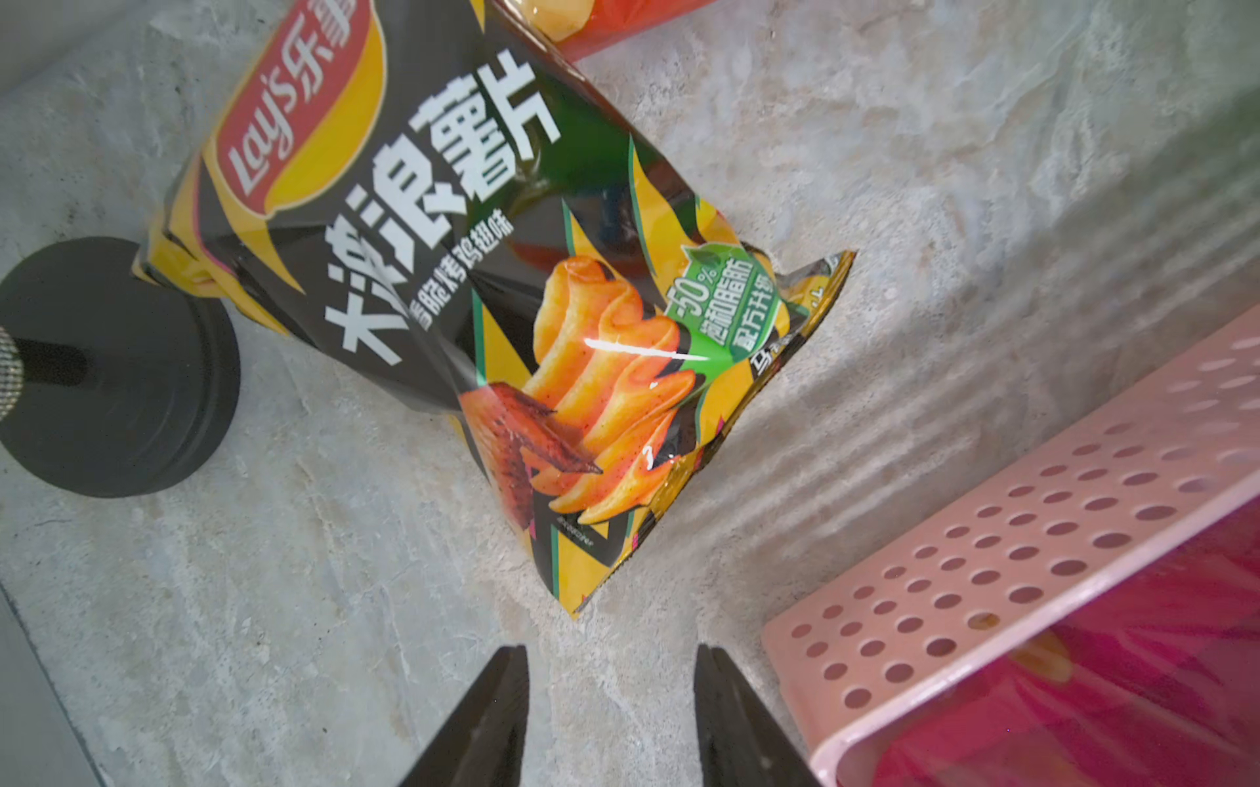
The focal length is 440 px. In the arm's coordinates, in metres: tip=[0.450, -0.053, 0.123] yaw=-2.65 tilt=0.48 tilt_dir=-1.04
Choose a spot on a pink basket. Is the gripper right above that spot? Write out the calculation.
Pink basket: at (868, 637)
Spot straight below the gripper: (619, 530)
Error right in the image ~ 0.086 m
Error up in the image ~ -0.023 m
Image right, in the arm's axes = (cos(yaw), sin(yaw)) = (cos(-2.65), sin(-2.65)) = (-0.882, -0.472)
Image up, in the arm's axes = (-sin(yaw), cos(yaw)) = (0.472, -0.882)
Move = error right * image right + error up * image up = 0.086 * (-0.882, -0.472) + (-0.023) * (0.472, -0.882) = (-0.087, -0.020) m
Target = tip + move = (0.450, -0.053) + (-0.087, -0.020) = (0.363, -0.073) m
Length of the move = sqrt((-0.087)**2 + (-0.020)**2) = 0.089 m
Lined up (within 0.02 m)? 0.089 >= 0.02, so no
